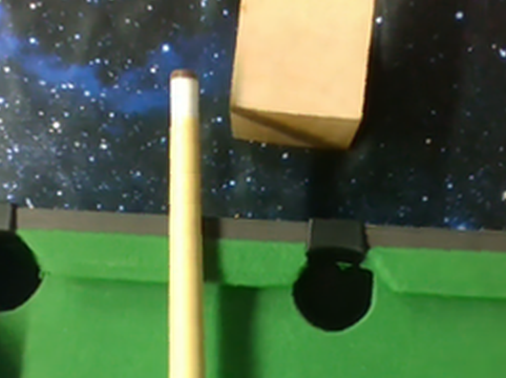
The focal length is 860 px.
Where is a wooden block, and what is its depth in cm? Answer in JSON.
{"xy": [302, 16], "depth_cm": 37.5}
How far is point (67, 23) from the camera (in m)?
0.43
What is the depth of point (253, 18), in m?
0.38
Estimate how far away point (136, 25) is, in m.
0.43
